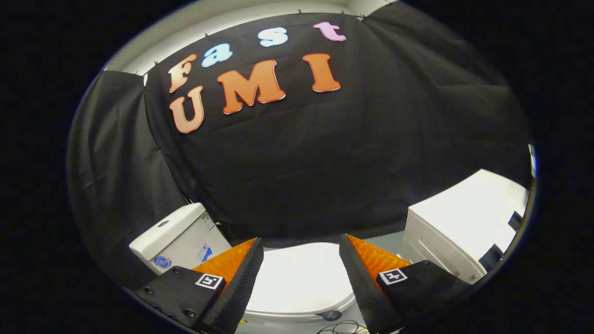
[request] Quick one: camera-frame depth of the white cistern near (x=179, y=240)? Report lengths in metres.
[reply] about 0.350 m
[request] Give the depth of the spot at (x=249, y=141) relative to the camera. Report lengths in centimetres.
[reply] about 97.5 cm
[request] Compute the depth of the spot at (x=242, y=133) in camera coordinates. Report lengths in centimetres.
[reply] about 96.0 cm
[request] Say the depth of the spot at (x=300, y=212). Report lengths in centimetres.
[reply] about 113.0 cm
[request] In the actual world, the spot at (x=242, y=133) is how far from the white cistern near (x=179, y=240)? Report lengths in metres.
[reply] about 0.787 m
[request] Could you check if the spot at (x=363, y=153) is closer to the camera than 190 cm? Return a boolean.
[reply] true
